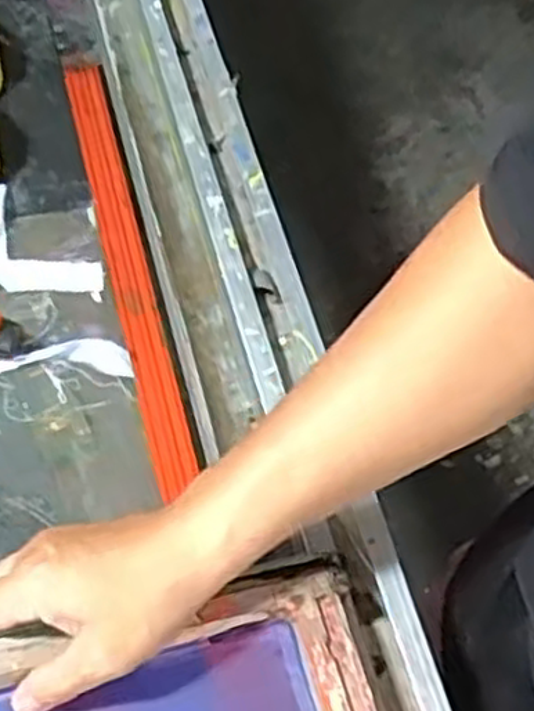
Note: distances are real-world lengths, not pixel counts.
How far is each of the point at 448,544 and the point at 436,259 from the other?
35.9cm

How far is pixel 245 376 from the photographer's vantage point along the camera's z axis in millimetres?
615

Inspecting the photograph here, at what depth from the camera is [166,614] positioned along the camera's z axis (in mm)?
423

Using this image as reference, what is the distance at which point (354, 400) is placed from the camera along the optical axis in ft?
1.393

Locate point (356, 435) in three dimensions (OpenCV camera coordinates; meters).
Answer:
(0.040, 0.038, 0.424)

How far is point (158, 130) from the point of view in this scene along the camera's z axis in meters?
0.723

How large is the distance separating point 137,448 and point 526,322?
262mm

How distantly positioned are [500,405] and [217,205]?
0.292 meters

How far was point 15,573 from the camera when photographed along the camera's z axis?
428mm

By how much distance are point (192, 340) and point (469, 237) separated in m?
0.243

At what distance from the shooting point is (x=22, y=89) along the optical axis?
721 millimetres

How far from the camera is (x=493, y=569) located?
0.560m

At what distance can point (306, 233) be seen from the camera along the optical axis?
71.85 inches

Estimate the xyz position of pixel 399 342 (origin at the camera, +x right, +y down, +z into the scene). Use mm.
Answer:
(58, -4, 422)

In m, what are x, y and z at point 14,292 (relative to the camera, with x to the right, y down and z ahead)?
(-0.173, -0.041, 0.624)

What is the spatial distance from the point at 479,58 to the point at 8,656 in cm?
194.9

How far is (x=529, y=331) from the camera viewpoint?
0.414 metres

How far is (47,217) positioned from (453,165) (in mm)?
1432
